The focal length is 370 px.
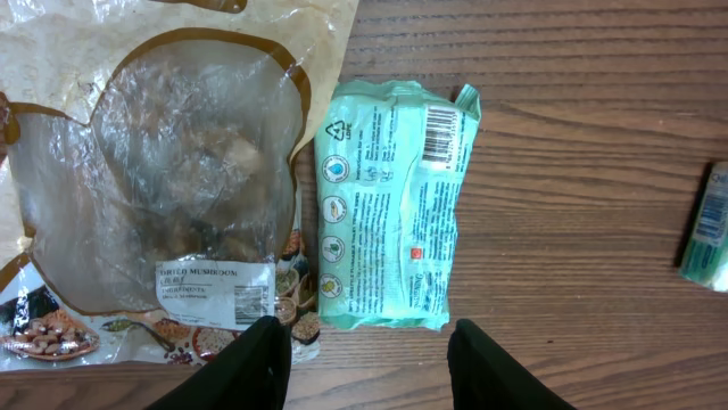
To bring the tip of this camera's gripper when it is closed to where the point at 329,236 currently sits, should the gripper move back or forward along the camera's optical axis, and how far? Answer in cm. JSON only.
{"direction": "forward", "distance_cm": 8.0}

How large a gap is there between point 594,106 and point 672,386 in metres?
0.229

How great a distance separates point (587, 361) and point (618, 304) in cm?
4.6

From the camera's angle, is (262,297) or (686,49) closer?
(262,297)

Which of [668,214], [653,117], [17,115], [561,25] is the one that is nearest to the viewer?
[17,115]

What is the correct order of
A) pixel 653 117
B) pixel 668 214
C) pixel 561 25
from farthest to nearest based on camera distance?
pixel 668 214, pixel 653 117, pixel 561 25

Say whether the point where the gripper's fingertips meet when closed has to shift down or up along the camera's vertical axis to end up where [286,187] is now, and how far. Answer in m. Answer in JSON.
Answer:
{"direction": "up", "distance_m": 0.042}

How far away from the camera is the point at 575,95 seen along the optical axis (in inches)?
7.88

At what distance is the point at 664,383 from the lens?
0.273 metres

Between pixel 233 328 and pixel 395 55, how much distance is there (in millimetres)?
152

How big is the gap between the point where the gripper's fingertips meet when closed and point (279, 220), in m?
0.080

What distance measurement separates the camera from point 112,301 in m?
0.159

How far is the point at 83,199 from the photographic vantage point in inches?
5.57

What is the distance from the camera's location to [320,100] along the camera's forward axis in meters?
0.161

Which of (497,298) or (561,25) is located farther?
(497,298)

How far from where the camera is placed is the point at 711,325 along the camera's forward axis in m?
0.264

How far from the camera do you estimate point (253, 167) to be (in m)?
0.155

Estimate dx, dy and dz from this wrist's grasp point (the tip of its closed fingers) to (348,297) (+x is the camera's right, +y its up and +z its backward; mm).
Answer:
(-7, -11, -87)

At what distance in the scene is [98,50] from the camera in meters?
0.132

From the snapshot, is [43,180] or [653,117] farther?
[653,117]

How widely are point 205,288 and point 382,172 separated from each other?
0.307ft

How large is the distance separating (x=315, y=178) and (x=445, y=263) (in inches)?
3.10

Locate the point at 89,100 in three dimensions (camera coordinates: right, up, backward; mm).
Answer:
(-100, 38, -132)

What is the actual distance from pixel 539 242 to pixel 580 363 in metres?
0.104

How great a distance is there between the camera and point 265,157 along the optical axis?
0.156 metres

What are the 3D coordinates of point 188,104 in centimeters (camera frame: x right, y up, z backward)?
(-6.9, 3.9, -14.2)

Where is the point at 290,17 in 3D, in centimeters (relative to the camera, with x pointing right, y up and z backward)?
(-3.0, 7.6, -14.8)
